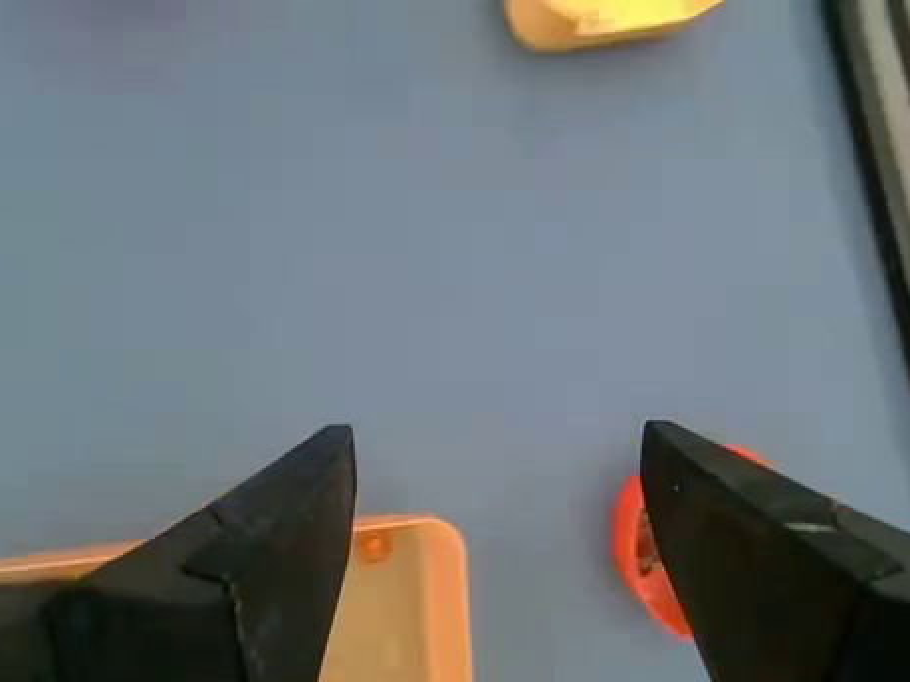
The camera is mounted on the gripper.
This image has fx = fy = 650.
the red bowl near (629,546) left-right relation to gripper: right
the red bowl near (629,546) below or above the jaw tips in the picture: below
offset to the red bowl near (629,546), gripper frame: 10.3 cm right, then 18.5 cm down, then 22.3 cm forward
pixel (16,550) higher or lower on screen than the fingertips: lower
